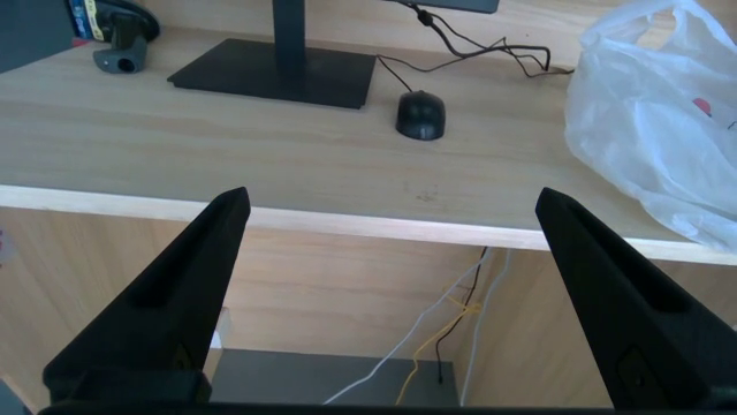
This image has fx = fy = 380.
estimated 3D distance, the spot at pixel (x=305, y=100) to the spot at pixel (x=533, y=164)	260 millimetres
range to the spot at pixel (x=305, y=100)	438 millimetres
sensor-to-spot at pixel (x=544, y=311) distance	732 millimetres
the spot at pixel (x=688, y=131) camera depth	282 millimetres
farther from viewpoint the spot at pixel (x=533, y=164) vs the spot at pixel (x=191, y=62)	The spot at pixel (x=191, y=62)
